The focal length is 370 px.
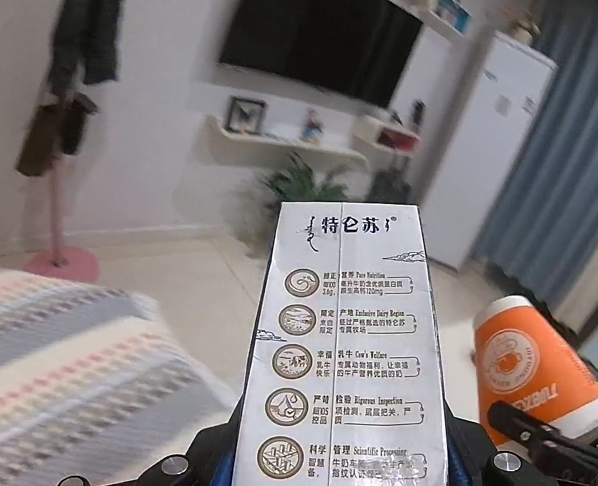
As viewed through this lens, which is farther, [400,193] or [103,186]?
[400,193]

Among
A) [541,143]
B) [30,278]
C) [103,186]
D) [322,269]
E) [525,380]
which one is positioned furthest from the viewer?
[541,143]

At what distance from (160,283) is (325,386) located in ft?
5.17

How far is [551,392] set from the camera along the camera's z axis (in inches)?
6.38

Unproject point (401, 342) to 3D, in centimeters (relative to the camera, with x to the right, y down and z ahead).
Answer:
(3.0, 2.9, 10.3)

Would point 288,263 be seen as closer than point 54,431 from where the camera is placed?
Yes

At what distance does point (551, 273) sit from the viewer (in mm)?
2117

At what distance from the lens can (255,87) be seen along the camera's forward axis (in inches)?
66.68

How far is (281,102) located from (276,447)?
1.90m

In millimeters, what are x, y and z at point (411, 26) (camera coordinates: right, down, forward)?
(601, -1306, 1818)

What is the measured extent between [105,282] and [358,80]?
1.62 metres

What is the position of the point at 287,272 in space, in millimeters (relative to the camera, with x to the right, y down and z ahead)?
(-4, 10, 126)

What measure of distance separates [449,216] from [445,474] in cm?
252.6

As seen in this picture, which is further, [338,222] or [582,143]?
[582,143]

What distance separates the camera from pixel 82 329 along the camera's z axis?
270mm

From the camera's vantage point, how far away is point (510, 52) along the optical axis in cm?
187.1

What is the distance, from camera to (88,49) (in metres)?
0.89

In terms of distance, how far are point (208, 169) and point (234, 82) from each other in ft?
1.50

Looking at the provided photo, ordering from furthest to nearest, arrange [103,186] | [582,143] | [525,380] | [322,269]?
[582,143] > [103,186] > [525,380] > [322,269]

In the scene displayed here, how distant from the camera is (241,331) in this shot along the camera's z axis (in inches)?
55.51

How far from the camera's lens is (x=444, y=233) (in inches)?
95.75

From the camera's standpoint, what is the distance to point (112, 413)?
0.21 m

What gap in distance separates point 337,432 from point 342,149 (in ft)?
6.97
